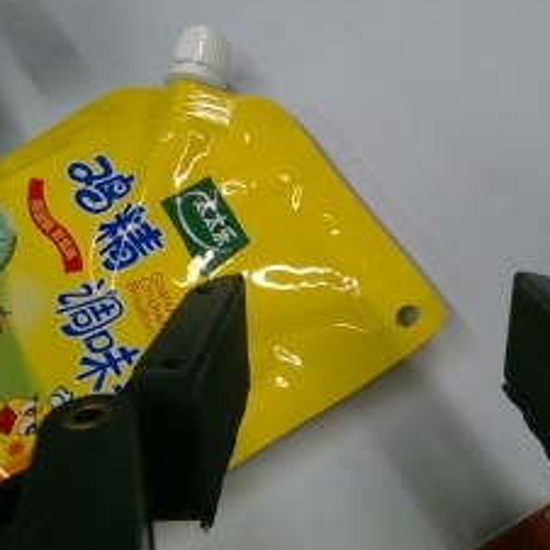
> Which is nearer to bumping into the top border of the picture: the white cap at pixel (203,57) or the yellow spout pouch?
The white cap.
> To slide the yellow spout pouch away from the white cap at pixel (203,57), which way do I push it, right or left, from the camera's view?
Left.
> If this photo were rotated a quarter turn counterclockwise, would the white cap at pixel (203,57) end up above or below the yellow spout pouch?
Above.
